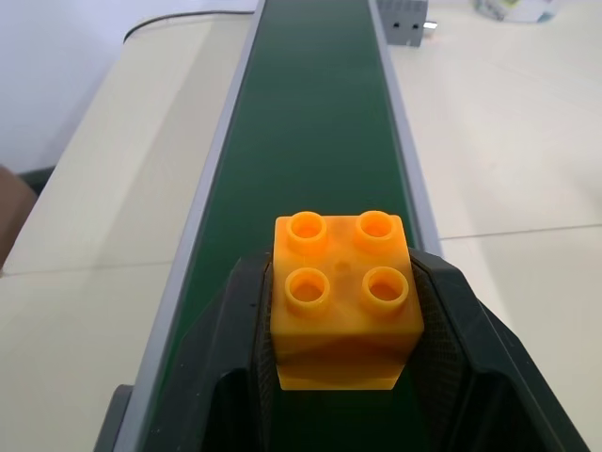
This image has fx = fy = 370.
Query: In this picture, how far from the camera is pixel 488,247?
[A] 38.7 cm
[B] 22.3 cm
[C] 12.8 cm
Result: B
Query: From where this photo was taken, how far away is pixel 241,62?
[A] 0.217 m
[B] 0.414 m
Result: A
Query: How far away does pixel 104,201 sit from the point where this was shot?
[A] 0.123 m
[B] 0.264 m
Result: B
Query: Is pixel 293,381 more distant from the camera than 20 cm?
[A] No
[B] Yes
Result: A
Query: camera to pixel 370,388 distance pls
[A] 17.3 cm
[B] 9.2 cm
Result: B
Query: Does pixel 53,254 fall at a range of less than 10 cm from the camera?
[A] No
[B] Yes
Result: A
